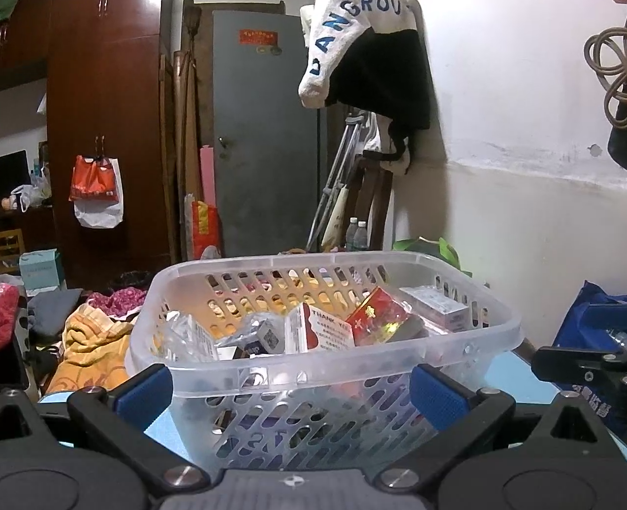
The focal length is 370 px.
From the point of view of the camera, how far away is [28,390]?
63.4 cm

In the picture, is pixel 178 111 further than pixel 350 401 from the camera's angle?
Yes

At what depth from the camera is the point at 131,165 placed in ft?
6.527

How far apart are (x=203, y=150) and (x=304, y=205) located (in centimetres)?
83.5

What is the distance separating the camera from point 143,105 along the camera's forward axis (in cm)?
191.0

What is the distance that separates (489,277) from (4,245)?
2748 mm

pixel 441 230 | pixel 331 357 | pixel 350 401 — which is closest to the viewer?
pixel 331 357

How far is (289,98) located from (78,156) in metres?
1.468

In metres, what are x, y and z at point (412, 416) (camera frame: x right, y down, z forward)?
(0.076, 0.120, 0.250)

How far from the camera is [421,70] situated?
1.166 meters

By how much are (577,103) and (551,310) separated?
50.2 cm

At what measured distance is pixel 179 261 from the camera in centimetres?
233.6

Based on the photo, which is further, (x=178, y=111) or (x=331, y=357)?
(x=178, y=111)

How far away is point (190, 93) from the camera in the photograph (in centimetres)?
230.0

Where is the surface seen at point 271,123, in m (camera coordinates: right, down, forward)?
(-0.280, -0.925, 2.448)

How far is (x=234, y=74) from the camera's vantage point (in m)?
2.272

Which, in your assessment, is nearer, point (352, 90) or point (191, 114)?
point (352, 90)

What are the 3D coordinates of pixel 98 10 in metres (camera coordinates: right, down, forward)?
(-1.294, -1.576, 1.619)

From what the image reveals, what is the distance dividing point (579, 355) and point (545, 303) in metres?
0.798

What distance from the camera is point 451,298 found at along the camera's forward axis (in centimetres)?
34.1

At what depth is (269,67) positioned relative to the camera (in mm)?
2320

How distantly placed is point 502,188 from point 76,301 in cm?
144.1

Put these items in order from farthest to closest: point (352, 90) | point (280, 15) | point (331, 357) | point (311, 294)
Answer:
point (280, 15) → point (352, 90) → point (311, 294) → point (331, 357)
